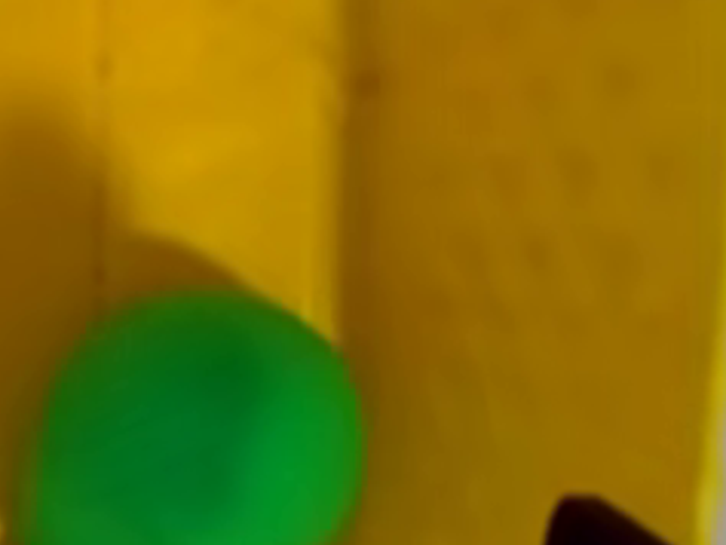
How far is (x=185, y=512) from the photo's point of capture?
0.863ft

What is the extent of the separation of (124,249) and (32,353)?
0.106 ft

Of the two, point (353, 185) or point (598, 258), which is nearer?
point (598, 258)

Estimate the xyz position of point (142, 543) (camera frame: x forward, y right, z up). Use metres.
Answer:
(0.263, -0.050, -0.062)

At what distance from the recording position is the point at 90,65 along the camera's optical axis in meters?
0.261

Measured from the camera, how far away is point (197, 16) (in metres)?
0.266

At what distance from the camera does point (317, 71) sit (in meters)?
0.275

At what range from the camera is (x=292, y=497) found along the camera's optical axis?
0.887ft

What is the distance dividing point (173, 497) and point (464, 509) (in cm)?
6.5

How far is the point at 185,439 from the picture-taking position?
10.32 inches

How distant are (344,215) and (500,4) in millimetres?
70

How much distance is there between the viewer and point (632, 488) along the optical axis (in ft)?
0.664

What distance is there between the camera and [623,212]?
0.205 metres

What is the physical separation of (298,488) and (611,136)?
11.4 cm

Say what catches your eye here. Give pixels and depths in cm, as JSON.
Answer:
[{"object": "green pear", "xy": [182, 451], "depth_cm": 26.2}]

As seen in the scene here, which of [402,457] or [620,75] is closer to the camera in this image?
[620,75]

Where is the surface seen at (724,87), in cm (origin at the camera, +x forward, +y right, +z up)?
(18.1, 5.8, 2.9)
